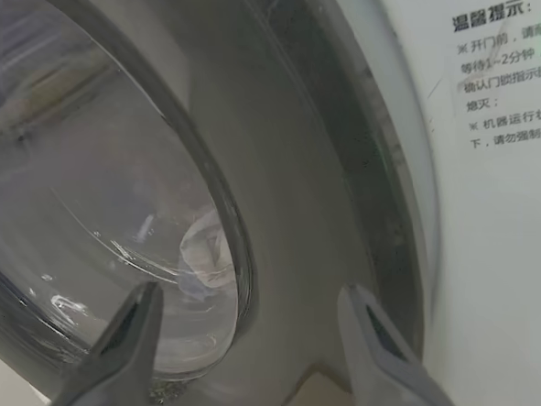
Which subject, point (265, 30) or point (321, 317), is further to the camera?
point (321, 317)

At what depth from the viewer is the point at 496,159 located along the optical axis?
14.1cm

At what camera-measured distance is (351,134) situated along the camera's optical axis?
124mm

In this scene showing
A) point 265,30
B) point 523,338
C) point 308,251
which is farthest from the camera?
point 523,338

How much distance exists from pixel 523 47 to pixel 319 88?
0.06 m

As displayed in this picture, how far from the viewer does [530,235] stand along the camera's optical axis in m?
0.15

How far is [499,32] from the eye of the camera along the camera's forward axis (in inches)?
4.88

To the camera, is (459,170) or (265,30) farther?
(459,170)

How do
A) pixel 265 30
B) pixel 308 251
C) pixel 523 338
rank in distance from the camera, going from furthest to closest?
1. pixel 523 338
2. pixel 308 251
3. pixel 265 30

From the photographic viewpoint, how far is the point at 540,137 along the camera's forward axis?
13.3 centimetres

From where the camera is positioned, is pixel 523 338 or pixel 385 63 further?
pixel 523 338

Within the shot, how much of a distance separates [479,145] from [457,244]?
0.124 feet

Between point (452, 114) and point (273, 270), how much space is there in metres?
0.07

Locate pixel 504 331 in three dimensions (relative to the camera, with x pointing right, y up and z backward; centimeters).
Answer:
(8.8, -4.8, -17.1)

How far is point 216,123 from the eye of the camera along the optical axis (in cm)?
13.4

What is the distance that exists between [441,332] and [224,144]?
0.387 feet

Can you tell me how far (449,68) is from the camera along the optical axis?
13.3cm

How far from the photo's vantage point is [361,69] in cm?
12.1

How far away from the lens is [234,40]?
121 millimetres

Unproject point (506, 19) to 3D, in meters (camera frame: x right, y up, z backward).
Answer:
(0.062, 0.048, -0.122)

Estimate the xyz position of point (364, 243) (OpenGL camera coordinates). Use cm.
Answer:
(2.8, -1.2, -13.3)

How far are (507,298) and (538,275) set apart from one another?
0.01 meters
